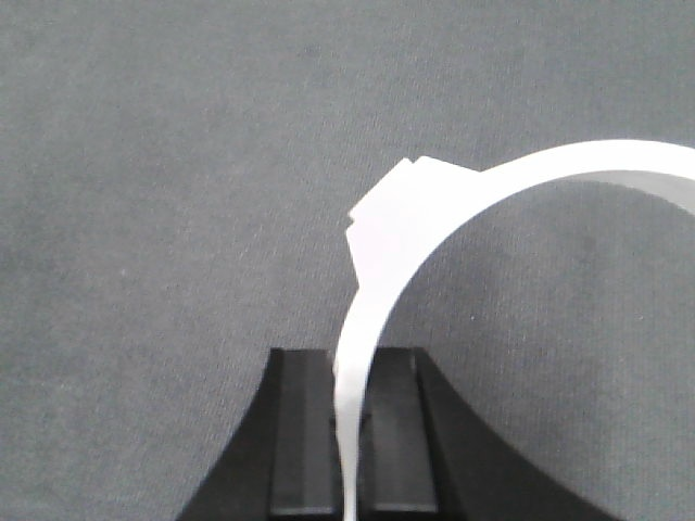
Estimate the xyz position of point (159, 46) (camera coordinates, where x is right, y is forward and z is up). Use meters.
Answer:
(-0.143, 0.414, 0.151)

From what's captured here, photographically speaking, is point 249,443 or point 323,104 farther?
point 323,104

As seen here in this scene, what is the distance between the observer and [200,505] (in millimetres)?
71

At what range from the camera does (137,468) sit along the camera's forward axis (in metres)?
0.283

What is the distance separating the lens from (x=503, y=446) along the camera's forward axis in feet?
0.265

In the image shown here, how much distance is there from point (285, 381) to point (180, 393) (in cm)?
21.6

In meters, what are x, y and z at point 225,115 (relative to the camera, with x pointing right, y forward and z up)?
(-0.085, 0.376, 0.089)

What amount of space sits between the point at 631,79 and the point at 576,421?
0.213 metres

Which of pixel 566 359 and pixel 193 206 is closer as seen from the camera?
pixel 566 359

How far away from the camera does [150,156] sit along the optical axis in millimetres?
369

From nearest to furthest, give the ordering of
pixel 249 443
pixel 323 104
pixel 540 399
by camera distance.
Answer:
pixel 249 443 → pixel 540 399 → pixel 323 104

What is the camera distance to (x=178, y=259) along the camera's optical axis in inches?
13.09

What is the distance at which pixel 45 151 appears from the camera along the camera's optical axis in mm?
385

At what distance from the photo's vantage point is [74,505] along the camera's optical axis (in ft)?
0.916

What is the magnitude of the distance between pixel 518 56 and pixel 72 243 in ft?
1.036

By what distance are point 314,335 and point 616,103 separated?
9.09 inches

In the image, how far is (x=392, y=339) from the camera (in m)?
0.294

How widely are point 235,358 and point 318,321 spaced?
0.051 m

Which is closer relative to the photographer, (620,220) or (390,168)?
(620,220)

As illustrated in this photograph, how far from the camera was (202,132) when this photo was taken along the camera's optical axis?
1.220 feet

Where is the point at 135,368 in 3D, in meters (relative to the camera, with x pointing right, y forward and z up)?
(-0.120, 0.307, -0.071)

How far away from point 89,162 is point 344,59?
0.630 feet

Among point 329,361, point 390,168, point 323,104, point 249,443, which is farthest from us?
point 323,104
